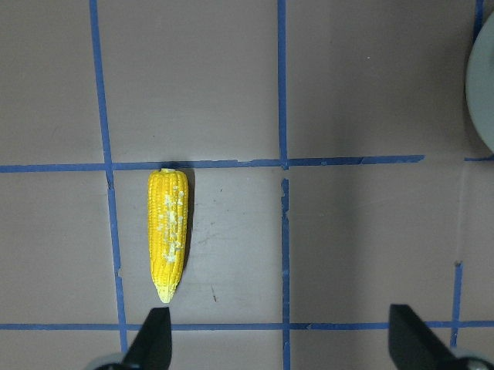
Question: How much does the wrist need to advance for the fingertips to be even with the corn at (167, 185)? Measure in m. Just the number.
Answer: 0.295

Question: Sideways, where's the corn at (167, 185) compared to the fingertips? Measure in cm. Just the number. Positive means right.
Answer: -11.8

